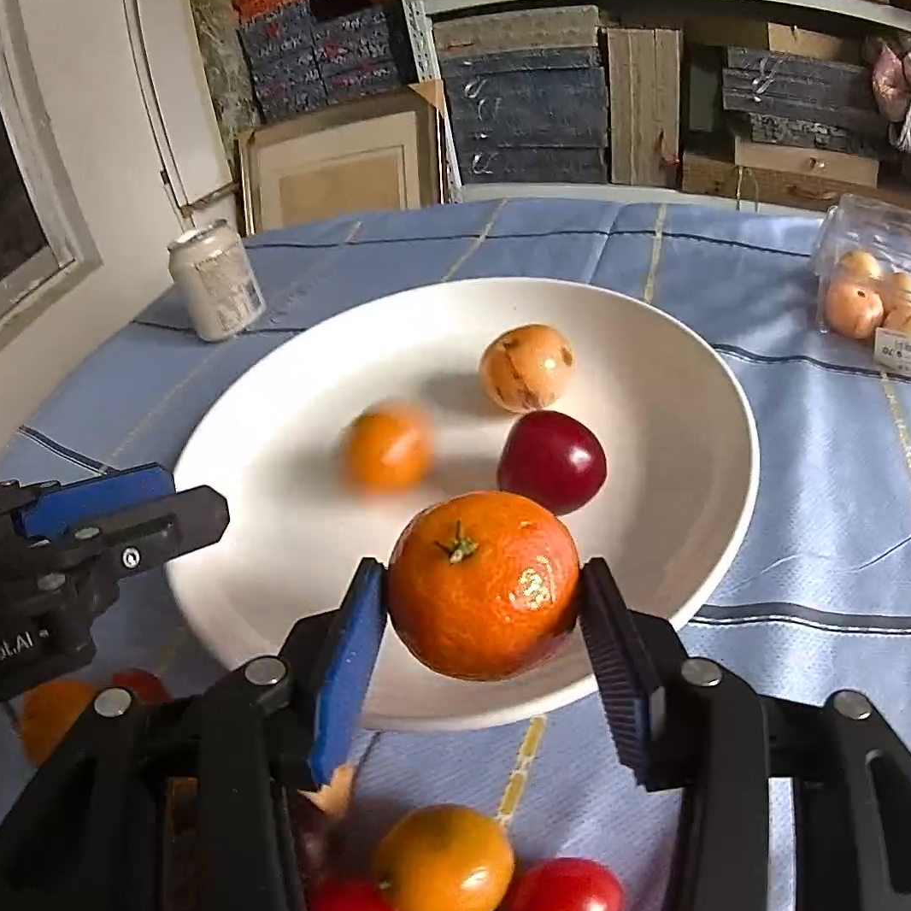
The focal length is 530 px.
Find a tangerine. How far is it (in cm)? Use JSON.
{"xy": [481, 583], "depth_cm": 10.2}
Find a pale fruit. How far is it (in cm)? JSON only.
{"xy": [852, 305], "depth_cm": 25.9}
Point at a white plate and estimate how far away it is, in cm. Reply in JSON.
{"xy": [667, 409], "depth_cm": 23.0}
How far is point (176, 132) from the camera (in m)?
1.095
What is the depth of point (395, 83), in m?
1.135
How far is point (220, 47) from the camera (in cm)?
108.6
